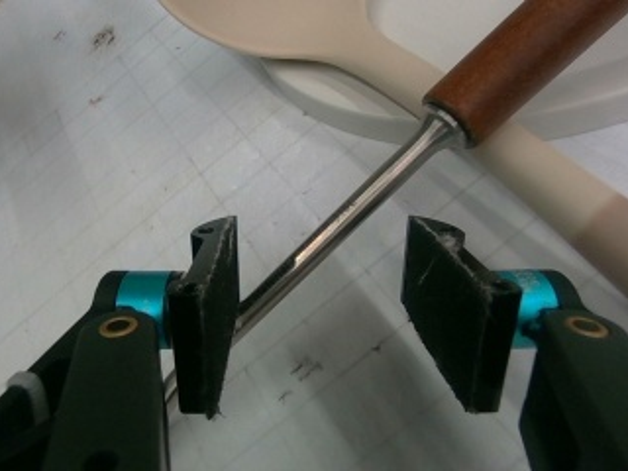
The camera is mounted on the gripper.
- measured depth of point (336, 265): 0.133m.
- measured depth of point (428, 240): 0.087m.
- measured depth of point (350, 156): 0.149m.
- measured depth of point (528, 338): 0.075m.
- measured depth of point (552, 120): 0.122m.
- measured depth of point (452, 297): 0.080m.
